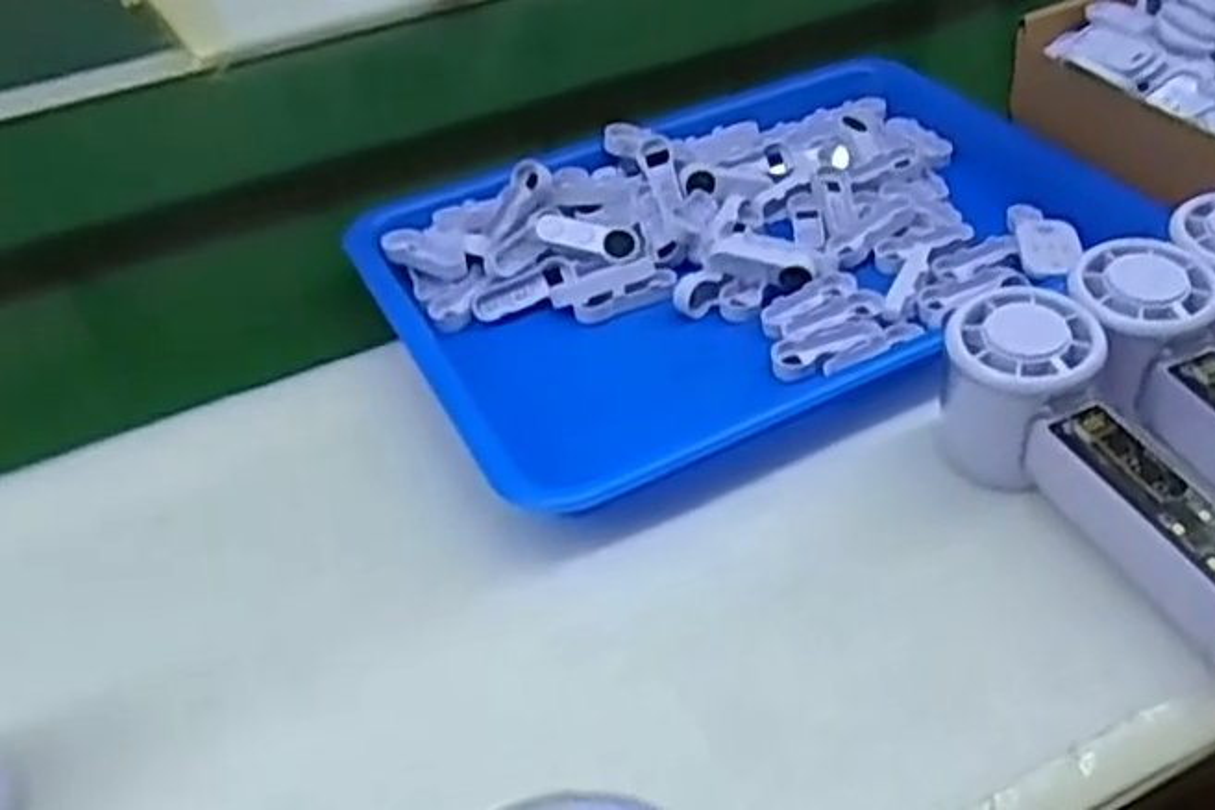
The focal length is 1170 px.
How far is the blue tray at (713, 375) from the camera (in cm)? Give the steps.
Opposite edges: (490, 486), (1146, 195)
True span ≈ 35.3 cm
Span in the image = √((1146 − 490)² + (486 − 195)²) = 718 px
Distance = focal length × true span ÷ span in the image = 1170 × 35.3 ÷ 718 = 57.5 cm
